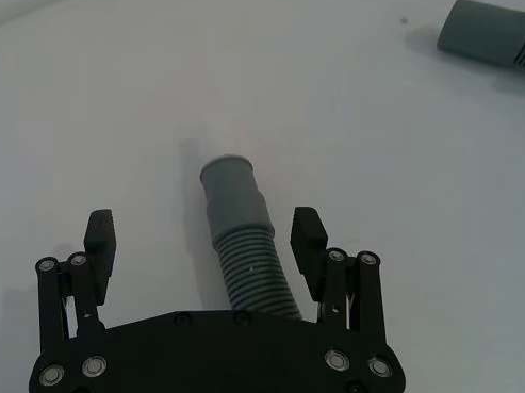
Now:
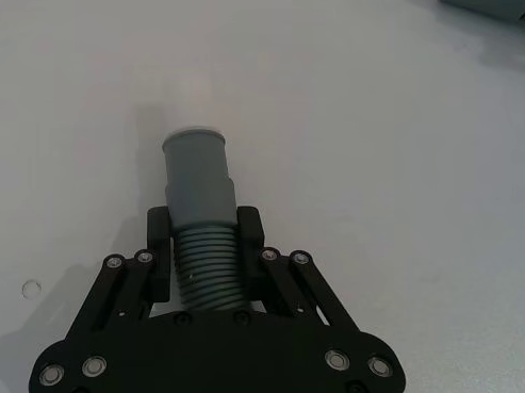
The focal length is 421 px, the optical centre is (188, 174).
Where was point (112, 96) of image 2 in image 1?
[147, 139]
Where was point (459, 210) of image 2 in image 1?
[465, 231]
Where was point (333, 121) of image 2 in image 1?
[345, 156]
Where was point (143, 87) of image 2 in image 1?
[174, 131]
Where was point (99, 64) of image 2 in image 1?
[136, 112]
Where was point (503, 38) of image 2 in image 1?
[500, 80]
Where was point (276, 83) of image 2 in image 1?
[292, 124]
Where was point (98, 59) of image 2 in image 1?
[135, 108]
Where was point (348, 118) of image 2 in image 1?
[359, 153]
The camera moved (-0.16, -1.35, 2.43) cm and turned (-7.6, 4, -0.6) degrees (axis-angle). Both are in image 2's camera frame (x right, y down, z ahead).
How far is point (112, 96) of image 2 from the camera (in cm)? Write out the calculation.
Match in image 1: (147, 139)
Lens distortion: small
With the camera's turn undone = (147, 139) rotated by (7.6, -4, 0.6) degrees = (117, 81)
Disparity in y = 81 - 96 = -15 px
Pixels from centre = 81 - 174 = -93 px
Depth = (focal length * move down - pixels from centre * move ahead) / disparity = (421 * (-1.35) - (-93) * 2.43) / (-15) = (-568.35 - (-225.99)) / (-15) = -342.36 / (-15) = 22.8 cm
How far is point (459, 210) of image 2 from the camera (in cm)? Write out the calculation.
Match in image 1: (465, 231)
Lens distortion: small
With the camera's turn undone = (465, 231) rotated by (7.6, -4, 0.6) degrees = (422, 176)
Disparity in x = 422 - 459 = -37 px
Pixels from centre = 422 - 188 = 234 px
Depth = (focal length * move right - pixels from centre * move ahead) / disparity = (421 * (-0.16) - 234 * 2.43) / (-37) = (-67.36 - 568.62) / (-37) = -635.98 / (-37) = 17.2 cm
